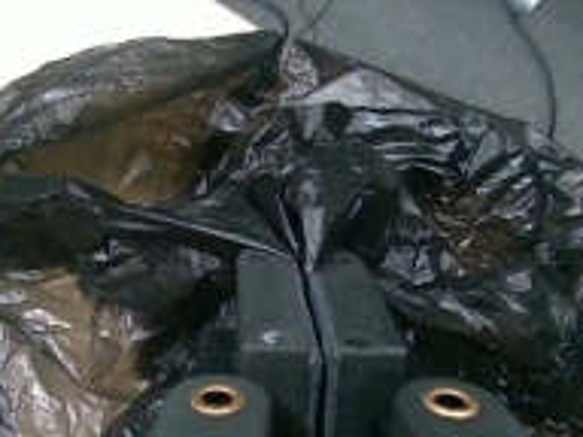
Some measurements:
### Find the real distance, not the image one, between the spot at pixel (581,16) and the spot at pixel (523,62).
I get 26.2 centimetres.

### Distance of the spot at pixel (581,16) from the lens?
Looks like 186.2 centimetres.

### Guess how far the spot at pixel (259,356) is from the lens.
Maybe 7.8 centimetres.

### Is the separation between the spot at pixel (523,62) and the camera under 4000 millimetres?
Yes.

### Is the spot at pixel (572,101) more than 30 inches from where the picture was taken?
Yes.

